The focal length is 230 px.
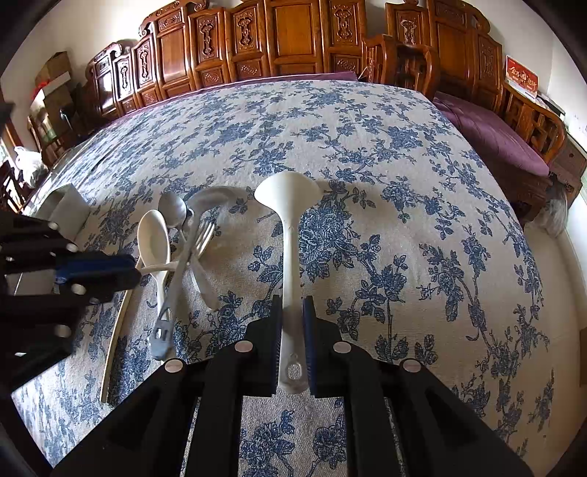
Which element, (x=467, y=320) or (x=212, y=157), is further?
(x=212, y=157)

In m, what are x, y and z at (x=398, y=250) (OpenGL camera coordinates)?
(0.077, -0.002, -0.151)

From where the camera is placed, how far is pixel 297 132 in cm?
26.0

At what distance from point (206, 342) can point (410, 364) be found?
0.378ft

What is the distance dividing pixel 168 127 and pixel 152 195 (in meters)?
0.222

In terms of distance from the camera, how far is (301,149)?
23.4 centimetres

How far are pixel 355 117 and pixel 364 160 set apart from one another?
0.115 metres

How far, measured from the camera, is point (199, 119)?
338 millimetres

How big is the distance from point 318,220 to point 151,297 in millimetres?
144

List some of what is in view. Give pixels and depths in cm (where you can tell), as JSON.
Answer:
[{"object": "white spoon", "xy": [154, 239], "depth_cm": 16.3}, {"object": "purple cushioned bench", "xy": [495, 135]}, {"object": "white container", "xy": [66, 209]}, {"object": "wooden stick", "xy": [116, 332], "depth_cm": 13.0}, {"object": "blue floral cloth", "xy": [403, 219], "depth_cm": 16.7}, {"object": "white ladle", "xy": [288, 191], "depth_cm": 16.7}]

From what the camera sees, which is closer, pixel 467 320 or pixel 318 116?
pixel 467 320

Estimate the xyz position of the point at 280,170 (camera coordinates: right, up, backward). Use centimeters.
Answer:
(-1.2, 7.6, -21.2)

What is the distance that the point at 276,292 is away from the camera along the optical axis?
5.60 inches

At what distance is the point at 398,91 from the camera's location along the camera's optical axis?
1.214ft

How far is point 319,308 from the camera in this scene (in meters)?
0.134

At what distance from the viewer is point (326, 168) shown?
0.686ft

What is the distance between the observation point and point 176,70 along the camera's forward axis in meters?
0.870
